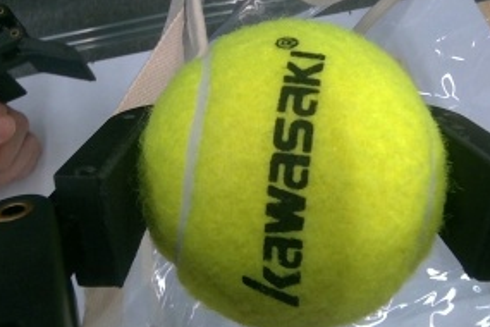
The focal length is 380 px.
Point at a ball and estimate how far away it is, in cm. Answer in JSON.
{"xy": [293, 167], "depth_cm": 6.7}
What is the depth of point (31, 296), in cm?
5.2
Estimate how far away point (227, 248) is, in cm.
7.1
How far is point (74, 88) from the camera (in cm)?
33.9
